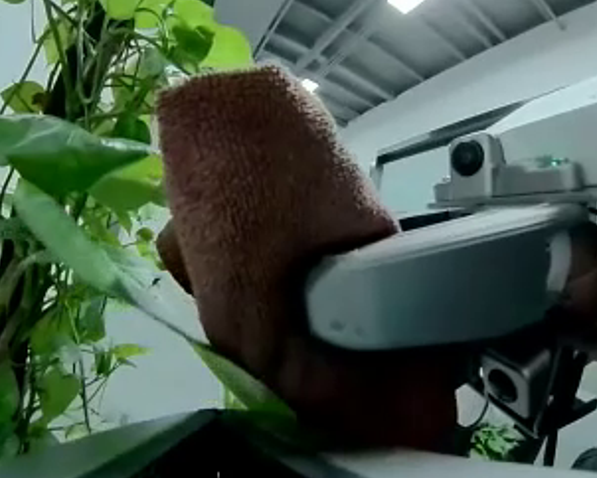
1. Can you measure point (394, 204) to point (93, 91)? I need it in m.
They're about 2.996 m apart.
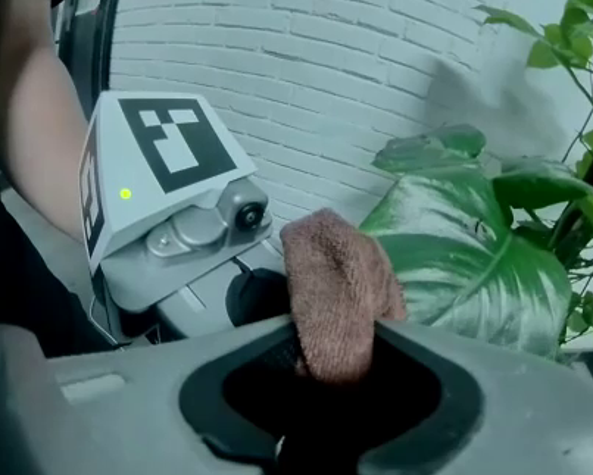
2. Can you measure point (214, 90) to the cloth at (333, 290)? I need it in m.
They're about 0.752 m apart.
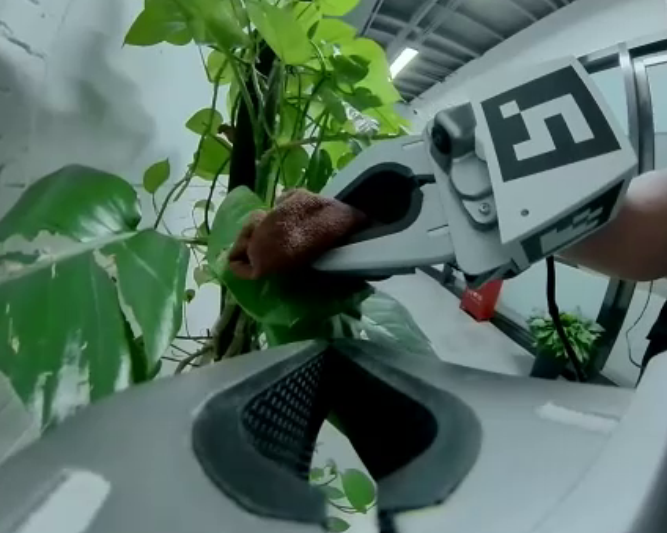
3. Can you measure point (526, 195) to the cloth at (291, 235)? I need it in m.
They're about 0.116 m apart.
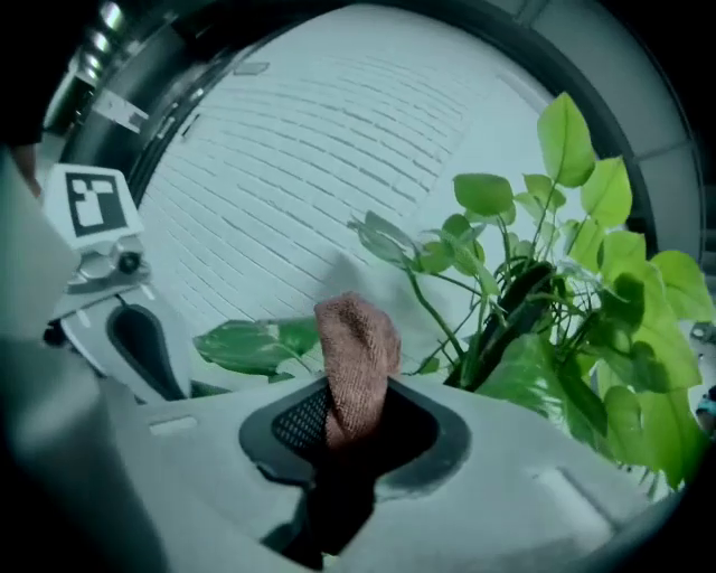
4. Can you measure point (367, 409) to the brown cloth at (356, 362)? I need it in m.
They're about 0.024 m apart.
